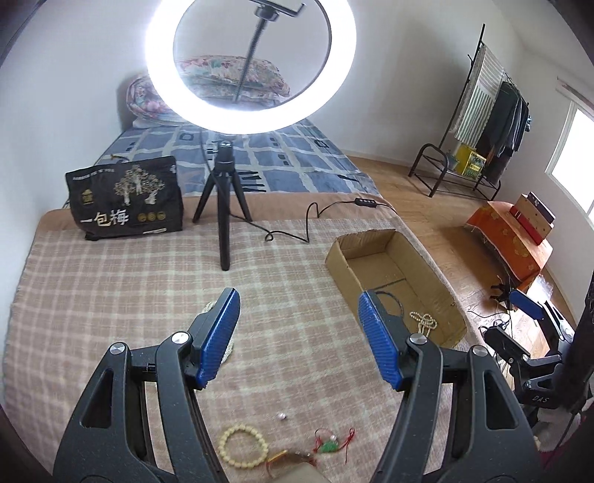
Between point column 278, row 345 and point column 239, row 376, what's closest to the camera? -> point column 239, row 376
Point column 315, row 145 closer than 50 cm to the lens? Write 1 for yes and 0 for no. -> 0
Point column 464, row 341 and point column 460, row 258: which of them is farther from the lens? -> point column 460, row 258
how far away is point column 464, row 341 from point column 239, row 376 -> 42.7 cm
Depth check: is point column 463, row 274 in front of point column 456, row 136 from the camera's point of view? Write 1 for yes and 0 for no. -> 1
